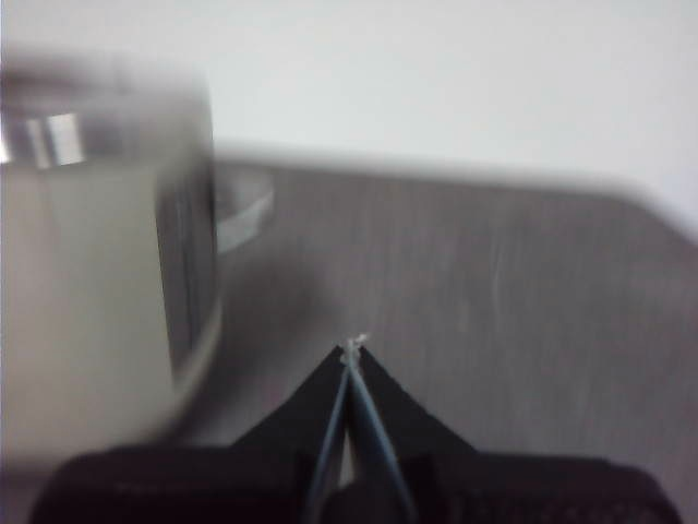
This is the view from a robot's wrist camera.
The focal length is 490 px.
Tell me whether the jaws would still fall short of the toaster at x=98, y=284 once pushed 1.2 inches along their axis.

yes

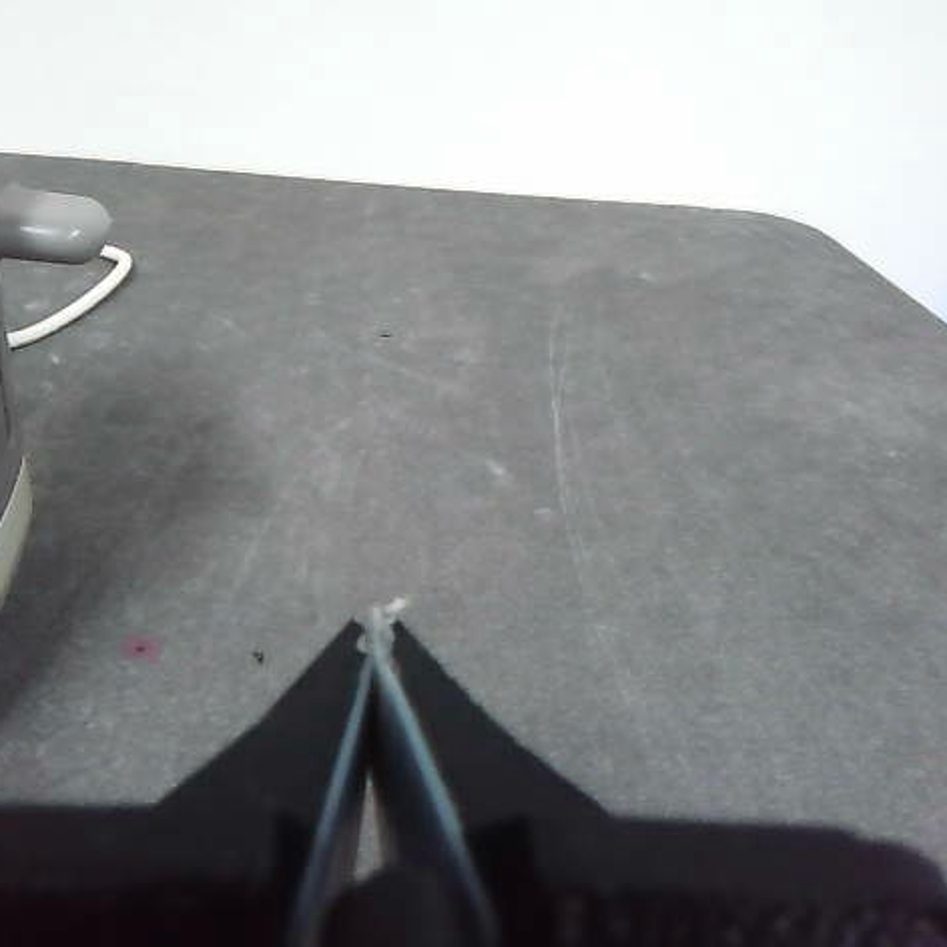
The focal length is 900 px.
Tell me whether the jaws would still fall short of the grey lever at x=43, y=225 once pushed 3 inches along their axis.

yes

